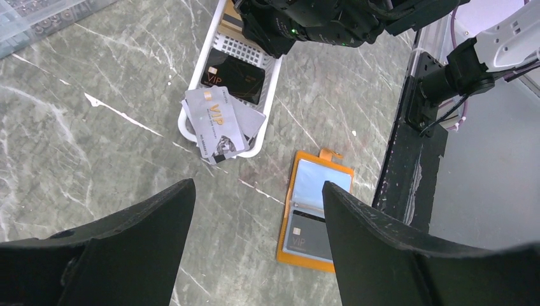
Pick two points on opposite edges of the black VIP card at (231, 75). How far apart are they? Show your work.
True size: about 8.5 cm
Edge pixels: (206, 65), (262, 87)
Size in the image = sqrt((262 - 206)^2 + (87 - 65)^2) = 60 px
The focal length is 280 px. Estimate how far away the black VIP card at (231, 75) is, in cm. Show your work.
Distance from the camera = focal length * true size / size in the image = 280 * 8.5 / 60 = 39.7 cm
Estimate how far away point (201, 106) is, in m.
0.330
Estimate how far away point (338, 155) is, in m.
0.416
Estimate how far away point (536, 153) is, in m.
0.701
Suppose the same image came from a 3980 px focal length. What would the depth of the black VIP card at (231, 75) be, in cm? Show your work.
Distance from the camera = focal length * true size / size in the image = 3980 * 8.5 / 60 = 563.8 cm
